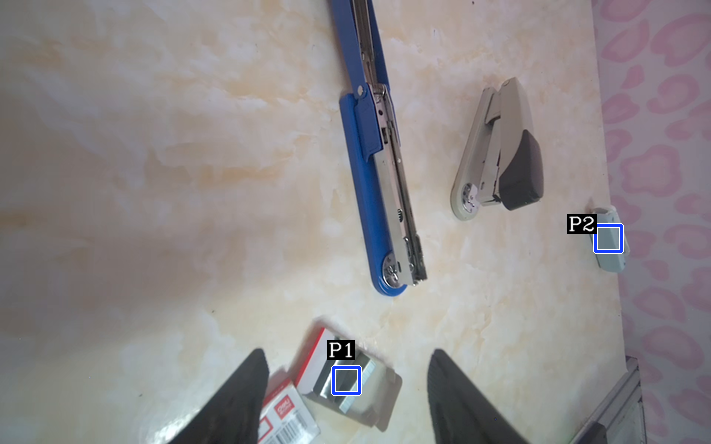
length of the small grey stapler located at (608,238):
10.8 cm.
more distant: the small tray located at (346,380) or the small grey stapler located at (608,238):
The small grey stapler.
